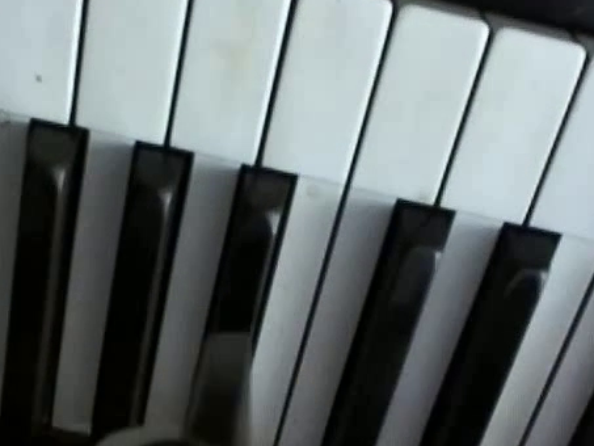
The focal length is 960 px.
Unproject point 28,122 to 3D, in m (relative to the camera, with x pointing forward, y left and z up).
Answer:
(0.243, 0.067, 0.025)

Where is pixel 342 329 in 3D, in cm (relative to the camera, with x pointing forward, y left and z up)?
(26.3, -1.3, -3.0)

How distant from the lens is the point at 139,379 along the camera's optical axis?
0.891 ft

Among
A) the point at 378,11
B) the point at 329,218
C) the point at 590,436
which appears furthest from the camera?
the point at 590,436

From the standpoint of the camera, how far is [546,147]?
0.780 ft

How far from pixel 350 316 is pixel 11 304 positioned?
0.093 m

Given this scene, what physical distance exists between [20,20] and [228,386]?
0.426 ft

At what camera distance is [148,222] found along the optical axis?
24.6cm

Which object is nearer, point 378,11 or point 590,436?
point 378,11

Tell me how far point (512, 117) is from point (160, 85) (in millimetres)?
86

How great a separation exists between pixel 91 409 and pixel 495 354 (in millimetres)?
119

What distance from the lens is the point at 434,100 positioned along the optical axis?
23.4 cm

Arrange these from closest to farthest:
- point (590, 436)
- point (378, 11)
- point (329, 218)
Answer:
point (378, 11) < point (329, 218) < point (590, 436)

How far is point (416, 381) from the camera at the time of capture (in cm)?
26.8

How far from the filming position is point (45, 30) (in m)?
0.233

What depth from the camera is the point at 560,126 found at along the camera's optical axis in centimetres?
23.6

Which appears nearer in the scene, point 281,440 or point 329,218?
point 329,218

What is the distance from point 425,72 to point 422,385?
3.53 inches

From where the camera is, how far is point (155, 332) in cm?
26.7

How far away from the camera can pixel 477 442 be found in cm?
27.2

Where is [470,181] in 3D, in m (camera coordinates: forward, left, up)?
(0.243, -0.044, 0.010)

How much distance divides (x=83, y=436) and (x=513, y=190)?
14.5 centimetres

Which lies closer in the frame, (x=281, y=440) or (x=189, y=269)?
(x=189, y=269)
